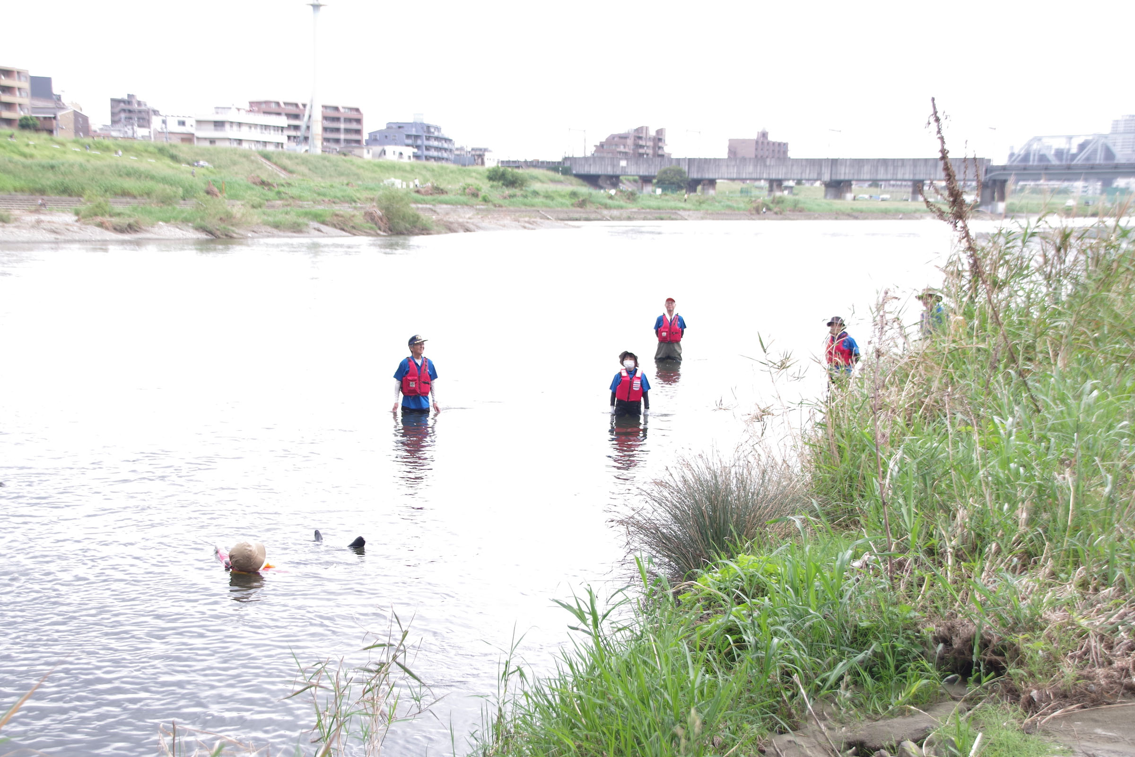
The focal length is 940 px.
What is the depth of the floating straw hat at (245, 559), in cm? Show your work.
Endpoints: (228, 556), (266, 556)
True size ≈ 34.3 cm
Size in pixels = 266 - 228 = 38 px
Depth = focal length · true size / size in pixels = 940 · 34.3 / 38 = 848.5 cm
